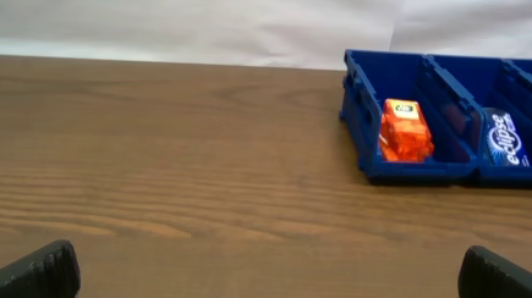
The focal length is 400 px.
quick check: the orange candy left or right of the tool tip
Right.
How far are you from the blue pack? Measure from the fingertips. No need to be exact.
Approx. 394 mm.
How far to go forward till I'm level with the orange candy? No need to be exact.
Approx. 285 mm.
